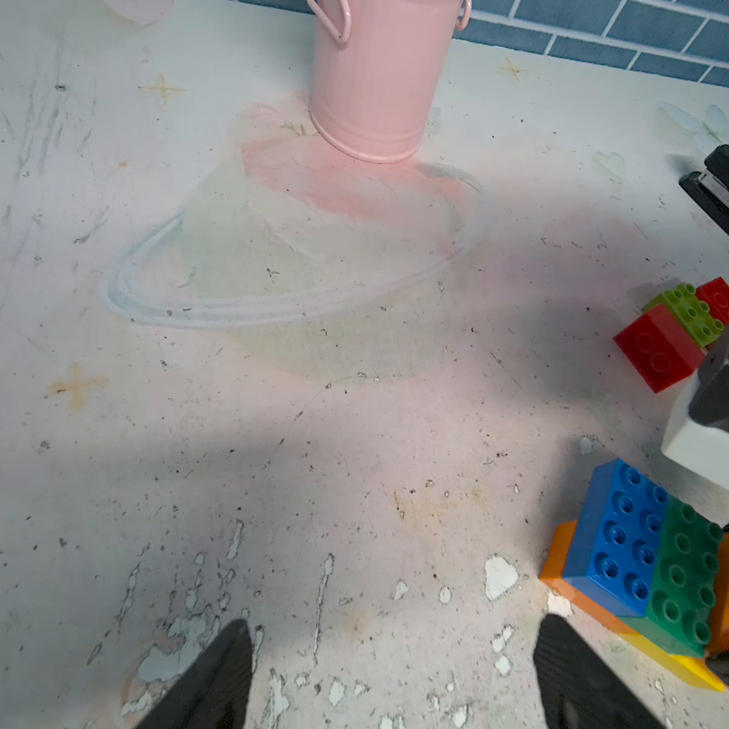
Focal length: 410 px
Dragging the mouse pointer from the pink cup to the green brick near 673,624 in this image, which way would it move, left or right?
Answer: right
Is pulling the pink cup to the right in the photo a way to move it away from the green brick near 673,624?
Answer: no
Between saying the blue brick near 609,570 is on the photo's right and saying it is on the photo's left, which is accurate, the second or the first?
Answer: the first
